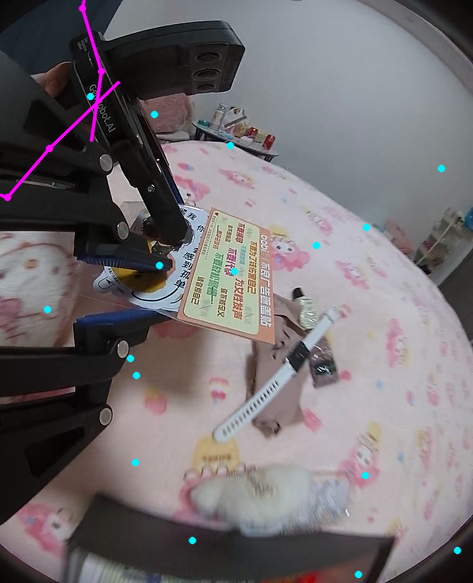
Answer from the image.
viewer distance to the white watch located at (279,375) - 21.6 cm
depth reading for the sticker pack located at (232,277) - 13.4 cm
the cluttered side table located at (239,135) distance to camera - 118.0 cm
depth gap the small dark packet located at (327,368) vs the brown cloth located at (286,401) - 4.8 cm
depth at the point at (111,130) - 6.8 cm
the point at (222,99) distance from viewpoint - 132.9 cm
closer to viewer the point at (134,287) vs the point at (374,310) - the point at (134,287)
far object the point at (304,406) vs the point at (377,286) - the point at (377,286)
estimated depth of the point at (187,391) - 18.8 cm
